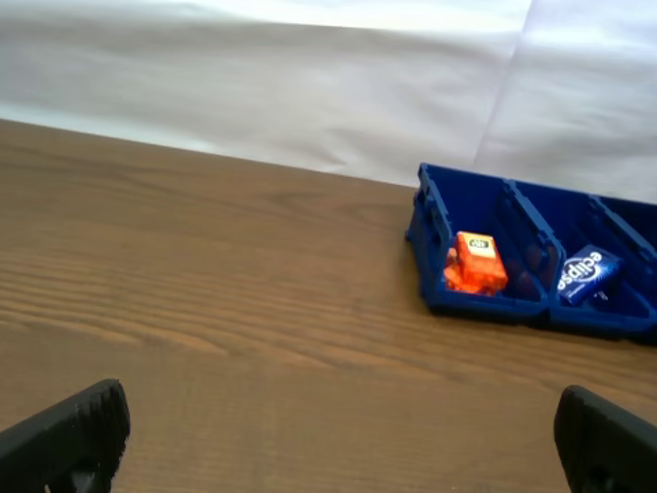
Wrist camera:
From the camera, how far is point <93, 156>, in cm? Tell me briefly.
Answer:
Point <93, 156> lies at roughly 54.6 centimeters from the camera.
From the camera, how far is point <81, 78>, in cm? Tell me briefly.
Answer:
Point <81, 78> lies at roughly 57.0 centimeters from the camera.
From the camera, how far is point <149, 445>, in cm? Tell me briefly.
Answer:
Point <149, 445> lies at roughly 25.3 centimeters from the camera.
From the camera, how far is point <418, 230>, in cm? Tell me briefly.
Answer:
Point <418, 230> lies at roughly 46.2 centimeters from the camera.
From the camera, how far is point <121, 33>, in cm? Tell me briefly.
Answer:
Point <121, 33> lies at roughly 53.9 centimeters from the camera.
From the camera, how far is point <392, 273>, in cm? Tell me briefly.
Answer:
Point <392, 273> lies at roughly 44.3 centimeters from the camera.
